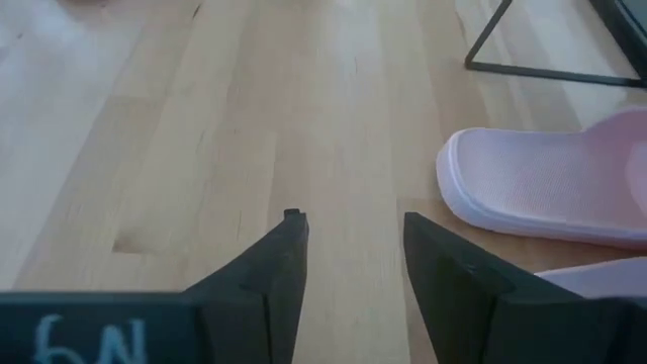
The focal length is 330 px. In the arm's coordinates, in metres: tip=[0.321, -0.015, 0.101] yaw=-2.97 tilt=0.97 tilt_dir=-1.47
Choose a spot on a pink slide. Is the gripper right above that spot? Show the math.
Pink slide: pixel (551, 187)
Going straight down, the gripper lands at: (321, 313)
Error right in the image: about 0.174 m
Error up in the image: about 0.092 m
Image right, in the arm's axes = (cos(yaw), sin(yaw)) = (cos(-2.97), sin(-2.97)) = (-0.985, -0.171)
Image up, in the arm's axes = (-sin(yaw), cos(yaw)) = (0.171, -0.985)
Move = error right * image right + error up * image up = 0.174 * (-0.985, -0.171) + 0.092 * (0.171, -0.985) = (-0.156, -0.120) m
Target = tip + move = (0.321, -0.015) + (-0.156, -0.120) = (0.165, -0.135) m
Distance to move = sqrt((-0.156)^2 + (-0.120)^2) = 0.197 m
Lined up (within 0.02 m)? 0.197 >= 0.02, so no
